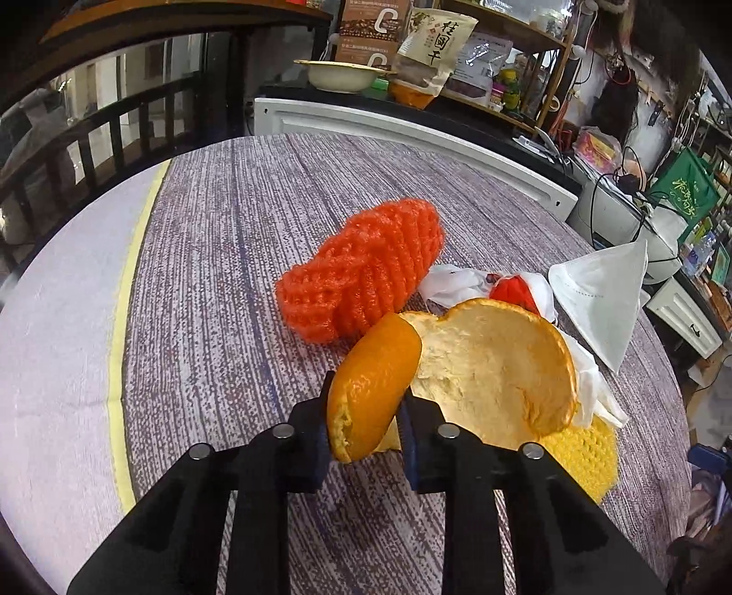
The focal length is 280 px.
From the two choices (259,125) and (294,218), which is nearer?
(294,218)

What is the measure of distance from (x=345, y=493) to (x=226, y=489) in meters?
0.057

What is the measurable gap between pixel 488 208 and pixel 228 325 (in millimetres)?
294

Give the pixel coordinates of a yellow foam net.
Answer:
[581,451]

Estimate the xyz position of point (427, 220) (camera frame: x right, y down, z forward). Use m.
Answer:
(0.026, -0.038, 0.117)

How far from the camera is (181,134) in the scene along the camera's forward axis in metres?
0.846

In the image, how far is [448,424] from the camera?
8.0 cm

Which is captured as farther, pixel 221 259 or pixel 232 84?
pixel 232 84

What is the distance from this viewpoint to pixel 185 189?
219 millimetres

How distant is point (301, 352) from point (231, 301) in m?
0.054

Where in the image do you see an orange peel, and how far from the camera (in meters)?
(484, 365), 0.115 meters

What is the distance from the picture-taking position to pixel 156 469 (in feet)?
0.284

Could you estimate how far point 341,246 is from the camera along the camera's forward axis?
100 millimetres

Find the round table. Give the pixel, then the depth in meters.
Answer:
(219,283), 0.159 meters

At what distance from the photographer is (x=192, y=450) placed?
63mm

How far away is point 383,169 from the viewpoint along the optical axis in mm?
300

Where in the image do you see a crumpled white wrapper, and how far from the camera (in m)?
[457,282], 0.158 m

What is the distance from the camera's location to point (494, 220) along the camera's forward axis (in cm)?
27.8

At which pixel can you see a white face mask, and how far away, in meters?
[599,293], 0.204 meters

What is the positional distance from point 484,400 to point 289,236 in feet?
0.543

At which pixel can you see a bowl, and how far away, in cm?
(344,73), 43.4 cm

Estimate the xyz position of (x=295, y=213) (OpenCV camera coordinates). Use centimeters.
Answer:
(-5.8, -7.6, 21.5)

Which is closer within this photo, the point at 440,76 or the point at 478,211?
the point at 478,211
